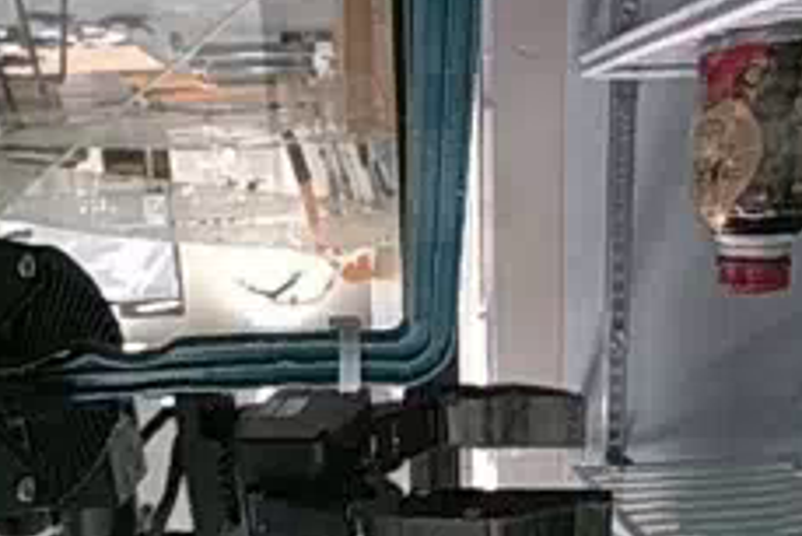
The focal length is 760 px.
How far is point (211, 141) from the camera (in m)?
0.65
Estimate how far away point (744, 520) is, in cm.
53.6
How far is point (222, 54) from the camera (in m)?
0.63
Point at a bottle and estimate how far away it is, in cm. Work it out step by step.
Pixel: (768, 131)
Edge pixels: (768, 29), (768, 292)
Apparent span = 292 − 29 = 263 px
Physical span ≈ 13.4 cm
Depth = focal length × physical span / apparent span = 760 × 13.4 / 263 = 38.7 cm
